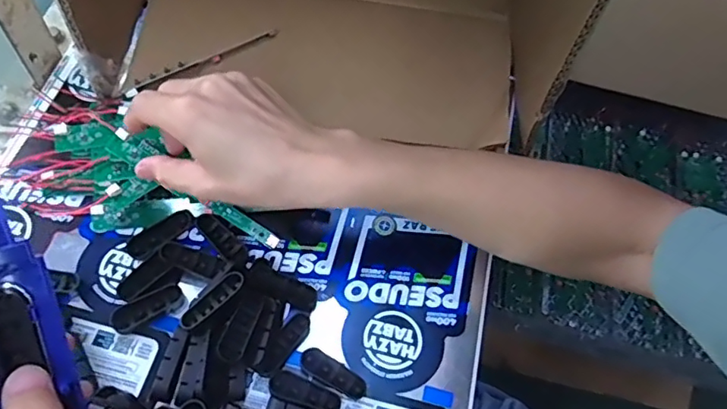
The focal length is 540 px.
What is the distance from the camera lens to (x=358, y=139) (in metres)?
0.341

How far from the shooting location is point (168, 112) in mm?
319

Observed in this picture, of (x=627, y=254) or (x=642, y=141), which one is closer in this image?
(x=627, y=254)

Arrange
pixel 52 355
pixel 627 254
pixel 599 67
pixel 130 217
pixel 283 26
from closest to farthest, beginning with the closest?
pixel 52 355, pixel 627 254, pixel 130 217, pixel 283 26, pixel 599 67

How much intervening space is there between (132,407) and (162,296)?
7.5cm

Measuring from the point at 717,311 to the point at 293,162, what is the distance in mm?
259

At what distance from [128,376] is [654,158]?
0.813 meters

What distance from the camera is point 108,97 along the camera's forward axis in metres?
0.420

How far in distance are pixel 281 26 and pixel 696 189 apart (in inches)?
26.94

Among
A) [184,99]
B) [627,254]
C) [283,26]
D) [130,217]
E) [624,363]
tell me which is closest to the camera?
[184,99]

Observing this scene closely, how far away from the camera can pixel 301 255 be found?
402mm

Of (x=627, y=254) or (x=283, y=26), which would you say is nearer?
(x=627, y=254)

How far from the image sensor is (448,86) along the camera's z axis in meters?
0.520

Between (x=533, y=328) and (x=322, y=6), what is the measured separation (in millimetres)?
465

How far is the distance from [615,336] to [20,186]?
0.684m

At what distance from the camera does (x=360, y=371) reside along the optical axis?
36.7 centimetres

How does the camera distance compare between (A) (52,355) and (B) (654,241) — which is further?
(B) (654,241)

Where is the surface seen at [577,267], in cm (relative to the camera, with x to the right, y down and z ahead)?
(14.4, 4.3, 36.4)

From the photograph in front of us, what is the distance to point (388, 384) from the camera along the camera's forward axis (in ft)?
1.195

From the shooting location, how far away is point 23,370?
9.14 inches

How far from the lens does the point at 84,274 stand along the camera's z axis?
377 mm

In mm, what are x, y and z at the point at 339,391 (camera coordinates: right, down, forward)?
(-16, 122, 354)

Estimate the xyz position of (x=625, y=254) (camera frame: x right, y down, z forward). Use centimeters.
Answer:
(16.8, 3.2, 34.8)
